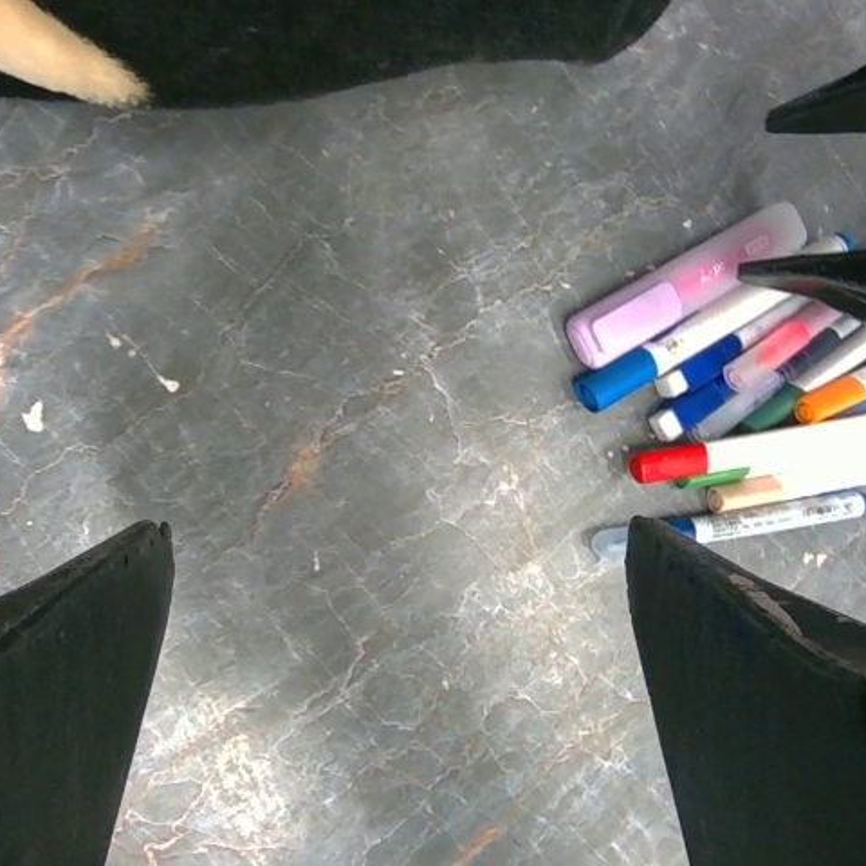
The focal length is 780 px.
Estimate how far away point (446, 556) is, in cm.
30.9
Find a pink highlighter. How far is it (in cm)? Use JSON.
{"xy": [639, 311], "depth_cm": 31.0}
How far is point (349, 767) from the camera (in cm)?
30.0
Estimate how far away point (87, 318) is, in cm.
27.7
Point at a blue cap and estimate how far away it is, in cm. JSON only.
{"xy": [608, 383], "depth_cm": 31.1}
